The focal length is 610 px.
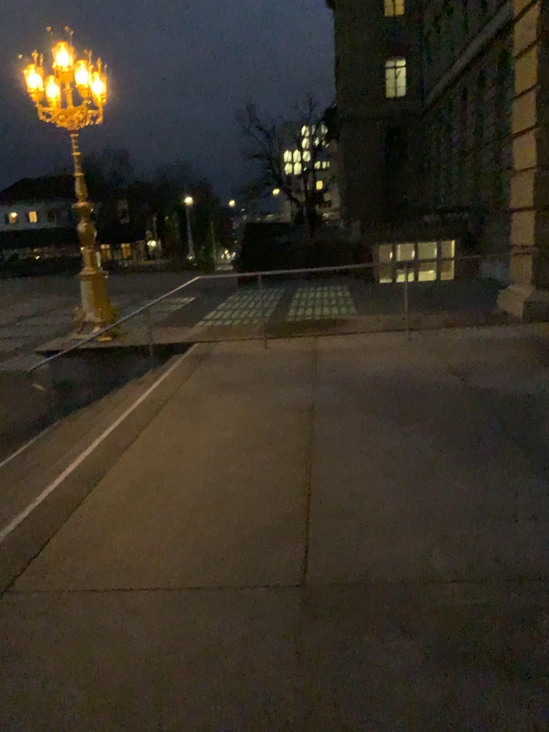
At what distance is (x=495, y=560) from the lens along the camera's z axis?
2756 millimetres

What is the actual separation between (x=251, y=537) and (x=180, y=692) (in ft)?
3.57

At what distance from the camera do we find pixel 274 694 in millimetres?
2068

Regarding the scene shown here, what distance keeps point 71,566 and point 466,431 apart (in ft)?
9.21

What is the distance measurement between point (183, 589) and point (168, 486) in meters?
1.17

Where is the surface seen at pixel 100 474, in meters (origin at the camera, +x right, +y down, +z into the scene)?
(-1.18, 0.79, 4.14)

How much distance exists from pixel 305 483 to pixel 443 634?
1.55 metres

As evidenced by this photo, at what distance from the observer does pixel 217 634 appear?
7.86 ft

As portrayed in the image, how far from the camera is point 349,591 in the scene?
261 centimetres

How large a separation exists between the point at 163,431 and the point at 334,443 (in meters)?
1.42

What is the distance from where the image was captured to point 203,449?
14.6 feet

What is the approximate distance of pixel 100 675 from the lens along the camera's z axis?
2.22 meters

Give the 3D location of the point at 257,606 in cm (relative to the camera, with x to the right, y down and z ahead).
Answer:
(-7, 104, 256)

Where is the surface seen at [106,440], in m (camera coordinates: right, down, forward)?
(-1.36, 0.67, 4.96)

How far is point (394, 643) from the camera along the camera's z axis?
2266 millimetres

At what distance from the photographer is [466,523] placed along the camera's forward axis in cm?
311

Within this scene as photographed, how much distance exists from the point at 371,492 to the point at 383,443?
80 cm

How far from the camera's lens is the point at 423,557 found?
111 inches
